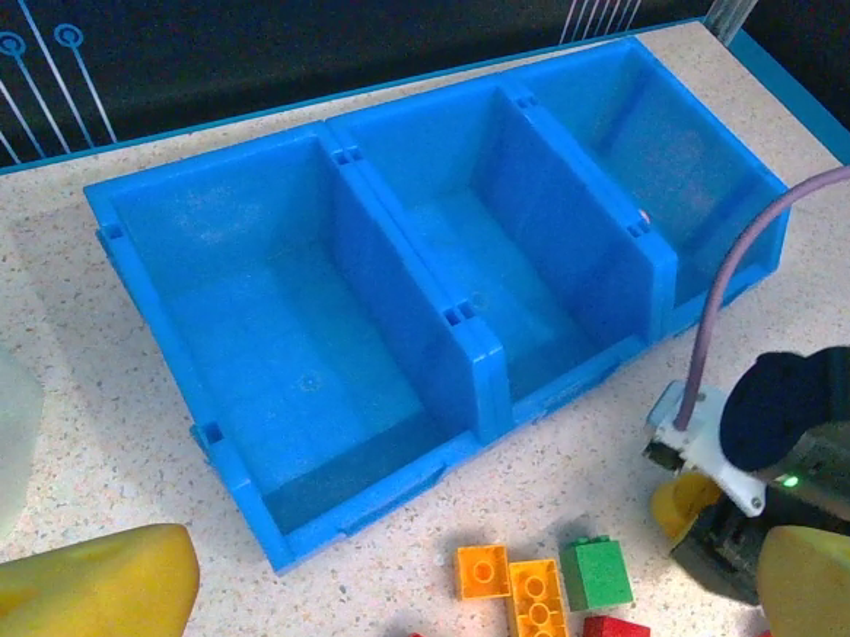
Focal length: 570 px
> In this photo, with respect to the orange-yellow plastic brick seen at 535,604, does the shallow blue plastic tray seen at 376,287 appear left or right?
Left.
> To get the orange-yellow plastic brick seen at 535,604 onto the shallow blue plastic tray seen at 376,287, is the required image direction down or up?
Up.
> With a forward move of 100 millimetres, do the fingertips end up short of where they'd be level with the orange-yellow plastic brick seen at 535,604? Answer yes or no.
Yes.
